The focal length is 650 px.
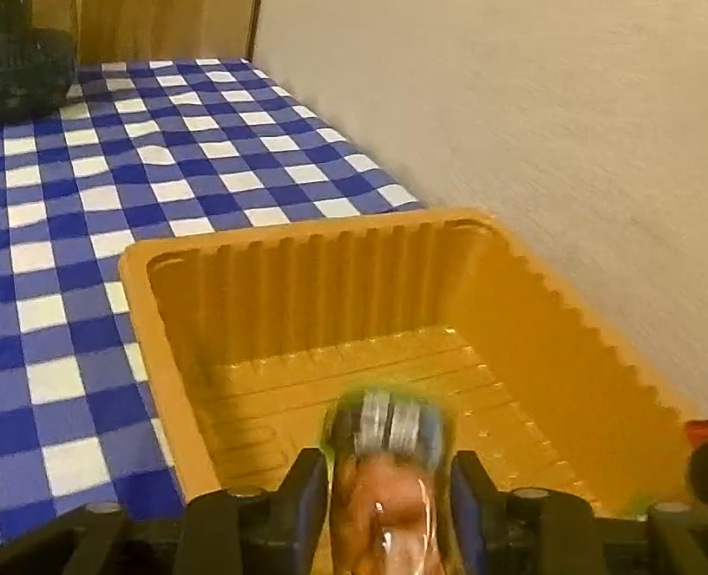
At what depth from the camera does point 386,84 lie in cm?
52.2

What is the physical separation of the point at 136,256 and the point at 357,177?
0.27m

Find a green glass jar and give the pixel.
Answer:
[10, 28]

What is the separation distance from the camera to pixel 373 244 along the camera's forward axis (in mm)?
341

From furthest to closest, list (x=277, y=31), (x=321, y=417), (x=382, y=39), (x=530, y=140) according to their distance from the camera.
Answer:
1. (x=277, y=31)
2. (x=382, y=39)
3. (x=530, y=140)
4. (x=321, y=417)

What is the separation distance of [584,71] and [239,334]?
0.817 ft

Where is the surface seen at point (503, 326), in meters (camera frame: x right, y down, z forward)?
(0.082, 0.021, 0.348)

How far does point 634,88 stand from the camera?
32.8 cm

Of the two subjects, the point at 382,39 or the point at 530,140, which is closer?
the point at 530,140

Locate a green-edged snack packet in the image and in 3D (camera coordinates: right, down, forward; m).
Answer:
[388, 505], at (0.007, 0.045, 0.130)

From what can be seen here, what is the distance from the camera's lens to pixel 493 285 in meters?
0.35

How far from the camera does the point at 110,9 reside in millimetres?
605

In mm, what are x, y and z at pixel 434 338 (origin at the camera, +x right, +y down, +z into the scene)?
(46, 29, 372)

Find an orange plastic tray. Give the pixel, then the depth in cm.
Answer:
(583, 331), 30.4 cm

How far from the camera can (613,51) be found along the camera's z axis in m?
0.33

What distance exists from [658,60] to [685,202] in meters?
0.08

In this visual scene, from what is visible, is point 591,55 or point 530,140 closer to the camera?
point 591,55

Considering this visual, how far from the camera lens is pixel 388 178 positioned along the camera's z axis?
0.52 meters

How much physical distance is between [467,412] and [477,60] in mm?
246

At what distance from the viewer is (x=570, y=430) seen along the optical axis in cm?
30.7
